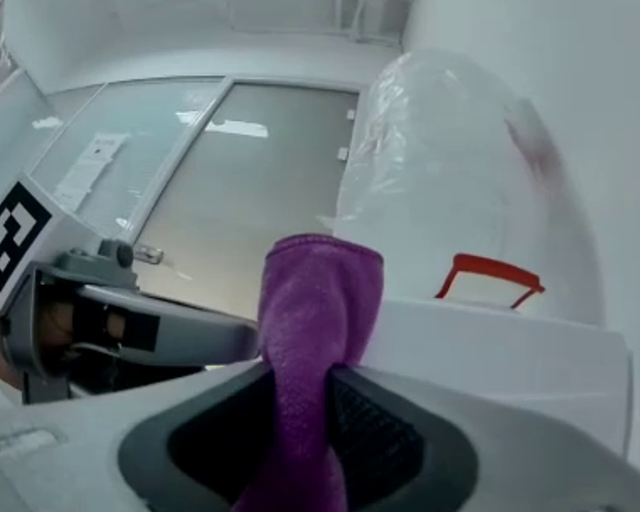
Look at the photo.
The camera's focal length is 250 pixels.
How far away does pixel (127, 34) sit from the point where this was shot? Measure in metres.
1.82
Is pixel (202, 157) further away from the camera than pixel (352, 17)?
No.
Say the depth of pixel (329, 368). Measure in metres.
0.10
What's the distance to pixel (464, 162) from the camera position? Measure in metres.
0.23
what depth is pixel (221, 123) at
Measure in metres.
1.35
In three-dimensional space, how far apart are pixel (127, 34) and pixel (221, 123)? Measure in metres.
2.42
